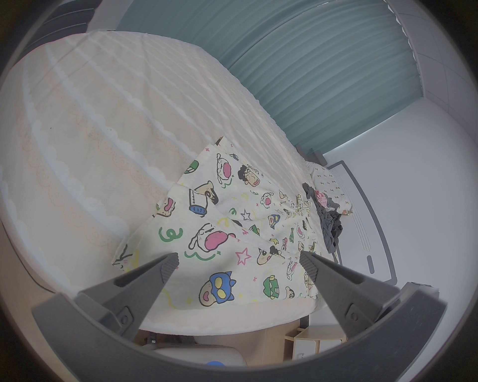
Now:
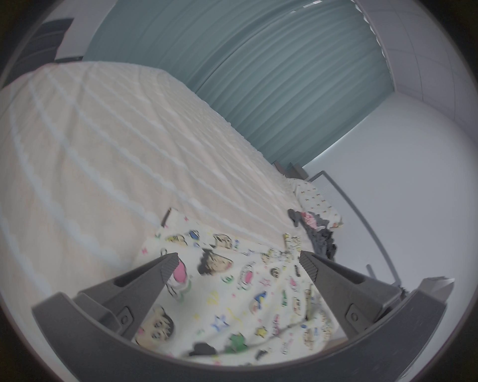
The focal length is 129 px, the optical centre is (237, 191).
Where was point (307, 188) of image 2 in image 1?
[324, 173]
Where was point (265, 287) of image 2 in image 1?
[279, 214]
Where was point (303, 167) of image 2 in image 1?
[323, 155]
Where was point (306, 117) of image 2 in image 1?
[332, 105]
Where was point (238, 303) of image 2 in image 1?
[260, 212]
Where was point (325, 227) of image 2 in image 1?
[334, 209]
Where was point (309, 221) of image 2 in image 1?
[321, 200]
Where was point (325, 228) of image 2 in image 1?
[334, 210]
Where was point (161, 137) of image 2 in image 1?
[210, 96]
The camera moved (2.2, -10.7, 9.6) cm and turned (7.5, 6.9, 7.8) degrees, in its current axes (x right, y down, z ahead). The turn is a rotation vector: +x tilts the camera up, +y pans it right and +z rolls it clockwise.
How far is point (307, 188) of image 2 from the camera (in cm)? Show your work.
In image 1: (324, 173)
Lens distortion: too large to triangulate
Depth ~ 129.5 cm
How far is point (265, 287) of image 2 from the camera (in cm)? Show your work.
In image 1: (279, 214)
Lens distortion: too large to triangulate
Depth ~ 22.2 cm
